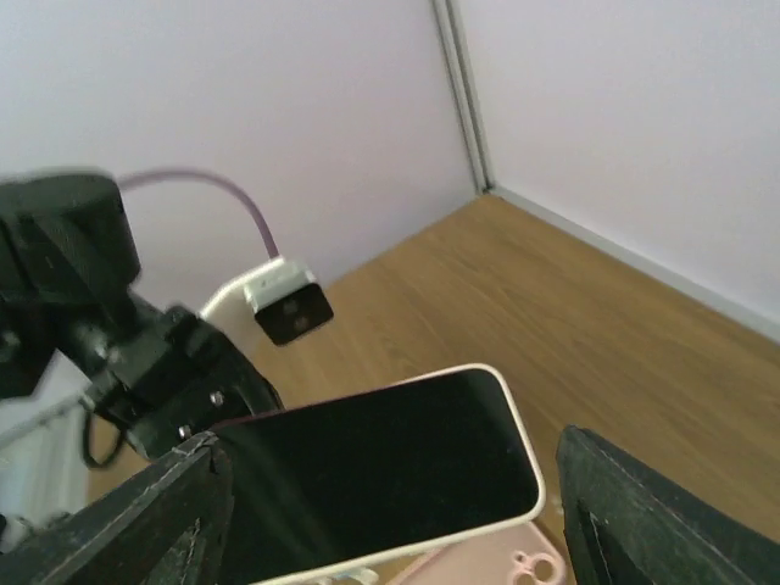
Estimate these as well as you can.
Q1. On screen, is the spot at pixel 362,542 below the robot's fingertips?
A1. yes

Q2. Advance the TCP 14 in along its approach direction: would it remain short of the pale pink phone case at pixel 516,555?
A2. no

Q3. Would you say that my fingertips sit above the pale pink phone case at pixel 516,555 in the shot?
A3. yes

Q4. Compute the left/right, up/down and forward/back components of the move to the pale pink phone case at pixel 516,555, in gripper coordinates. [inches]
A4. right by 3.8 in, down by 11.0 in, forward by 6.8 in

